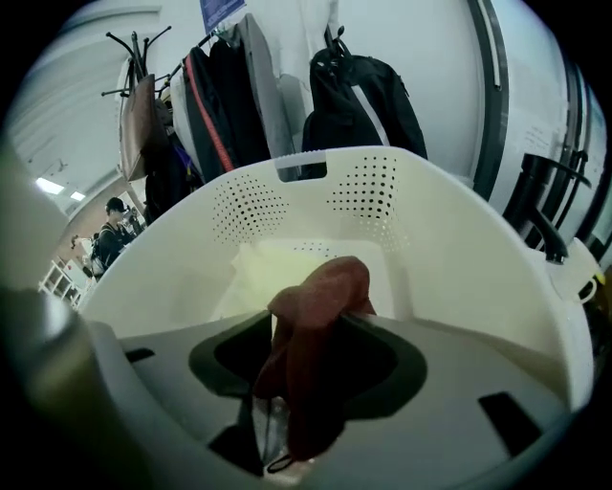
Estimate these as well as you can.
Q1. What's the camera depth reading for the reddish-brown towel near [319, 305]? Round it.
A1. Roughly 9 centimetres

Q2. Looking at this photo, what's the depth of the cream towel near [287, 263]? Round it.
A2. Roughly 22 centimetres

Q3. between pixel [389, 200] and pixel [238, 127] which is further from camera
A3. Pixel [238, 127]

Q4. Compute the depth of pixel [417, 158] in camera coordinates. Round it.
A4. Roughly 10 centimetres

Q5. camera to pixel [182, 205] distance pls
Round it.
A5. Roughly 14 centimetres

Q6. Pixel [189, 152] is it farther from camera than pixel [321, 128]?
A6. Yes

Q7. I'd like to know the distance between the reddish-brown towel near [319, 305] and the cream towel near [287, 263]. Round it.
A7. Roughly 14 centimetres

